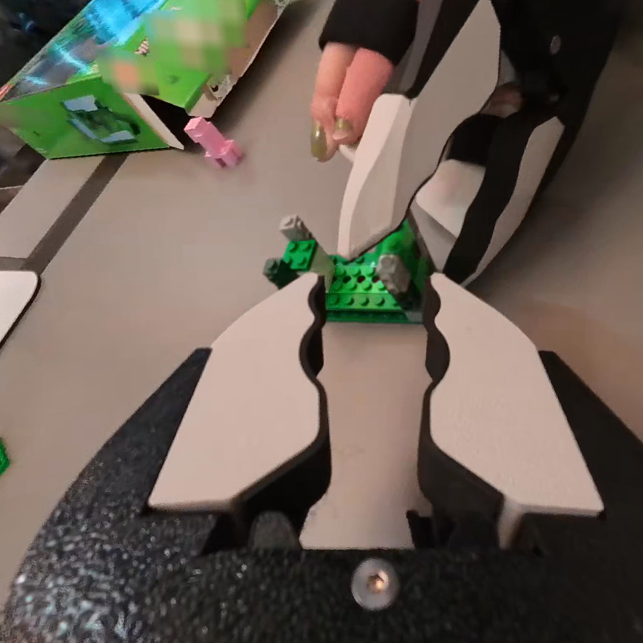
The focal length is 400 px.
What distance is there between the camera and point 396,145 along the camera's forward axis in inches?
4.81

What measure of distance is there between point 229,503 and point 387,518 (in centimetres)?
11.1

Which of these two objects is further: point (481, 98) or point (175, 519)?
point (481, 98)

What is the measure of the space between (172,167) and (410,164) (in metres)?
0.323

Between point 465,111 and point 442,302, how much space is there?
0.234 ft

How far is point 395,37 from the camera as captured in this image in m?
0.129

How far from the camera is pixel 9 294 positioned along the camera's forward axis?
40.5 cm

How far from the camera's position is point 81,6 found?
10.000ft

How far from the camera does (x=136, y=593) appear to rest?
5.6 cm

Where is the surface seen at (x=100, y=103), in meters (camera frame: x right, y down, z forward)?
(-0.195, -0.200, 0.383)

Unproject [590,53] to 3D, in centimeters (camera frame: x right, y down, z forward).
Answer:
(10.8, -10.8, 14.1)

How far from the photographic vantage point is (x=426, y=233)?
0.209m

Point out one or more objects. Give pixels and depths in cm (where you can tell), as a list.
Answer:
- build (359, 289): 18.9 cm
- green Lego box (128, 79)

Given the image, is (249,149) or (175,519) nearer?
(175,519)

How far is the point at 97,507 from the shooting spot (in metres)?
0.068

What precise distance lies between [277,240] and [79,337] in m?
0.170

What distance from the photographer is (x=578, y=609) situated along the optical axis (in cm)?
4.5

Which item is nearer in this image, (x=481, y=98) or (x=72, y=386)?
(x=481, y=98)
